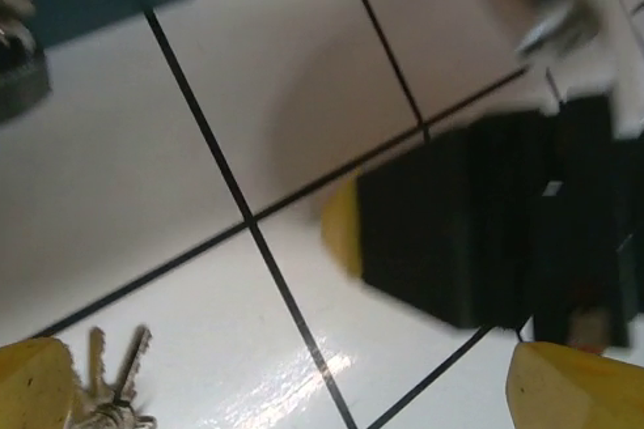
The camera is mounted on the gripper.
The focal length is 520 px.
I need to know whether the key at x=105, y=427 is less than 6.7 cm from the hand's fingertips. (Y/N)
N
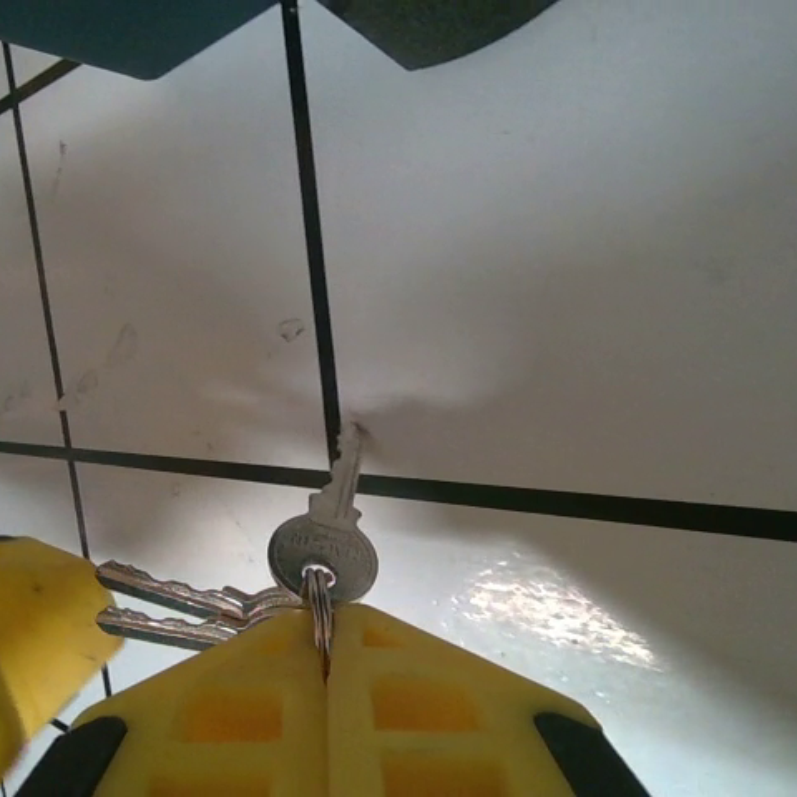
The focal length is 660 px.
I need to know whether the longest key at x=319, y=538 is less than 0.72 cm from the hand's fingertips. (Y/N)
N
